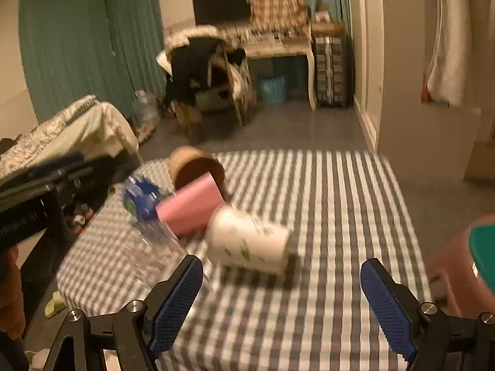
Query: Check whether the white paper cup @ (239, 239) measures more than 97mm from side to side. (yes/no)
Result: no
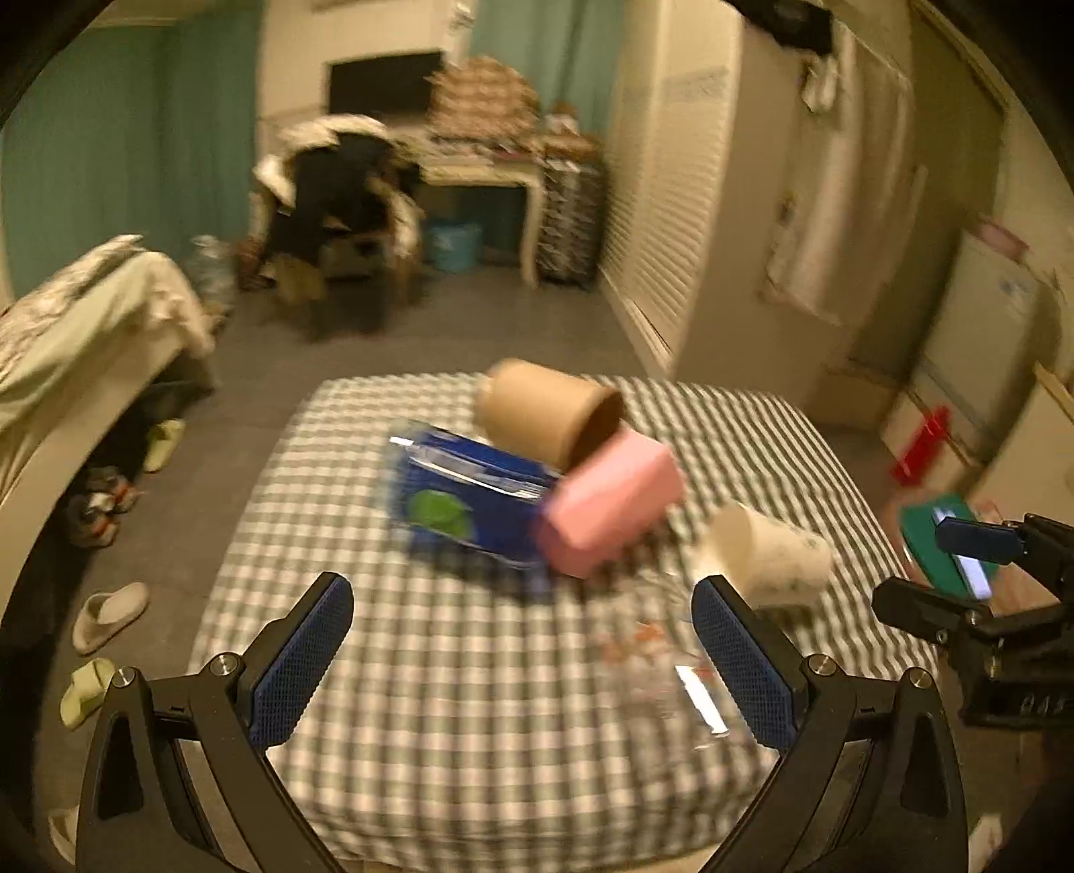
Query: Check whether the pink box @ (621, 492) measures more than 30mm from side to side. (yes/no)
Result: yes
